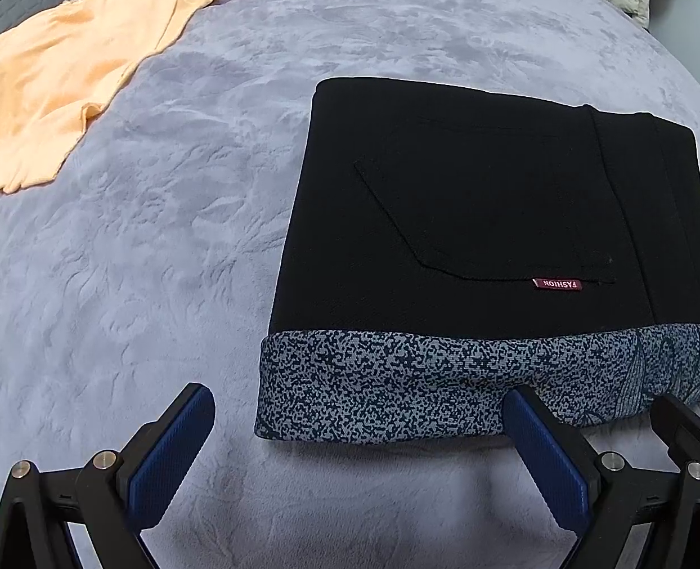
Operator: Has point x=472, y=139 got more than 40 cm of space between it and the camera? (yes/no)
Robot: No.
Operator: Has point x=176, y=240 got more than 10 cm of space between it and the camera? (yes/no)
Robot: Yes.
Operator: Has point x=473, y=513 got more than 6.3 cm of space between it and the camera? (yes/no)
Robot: Yes.
